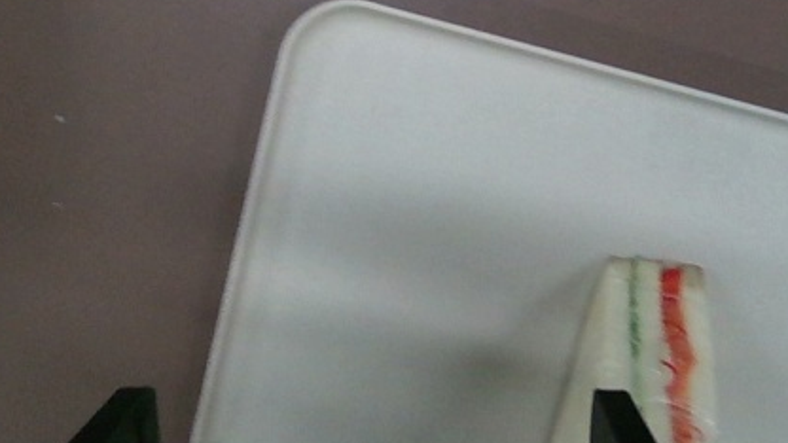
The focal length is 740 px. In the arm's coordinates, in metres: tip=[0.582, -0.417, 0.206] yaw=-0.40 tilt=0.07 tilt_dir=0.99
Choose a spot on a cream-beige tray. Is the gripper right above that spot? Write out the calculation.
Cream-beige tray: at (411, 230)
Going straight down, the gripper lands at: (403, 229)
Gap right in the image ~ 0.004 m
Gap up in the image ~ 0.000 m
Image right, in the arm's axes = (cos(yaw), sin(yaw)) = (cos(-0.40), sin(-0.40)) = (0.921, -0.389)
Image up, in the arm's axes = (-sin(yaw), cos(yaw)) = (0.389, 0.921)
Move = gap right * image right + gap up * image up = 0.004 * (0.921, -0.389) + 0.000 * (0.389, 0.921) = (0.004, -0.002) m
Goal = tip + move = (0.582, -0.417) + (0.004, -0.002) = (0.586, -0.419) m
Length of the move = sqrt(0.004**2 + (-0.002)**2) = 0.004 m
Lined up (within 0.02 m)? 0.004 < 0.02, so yes
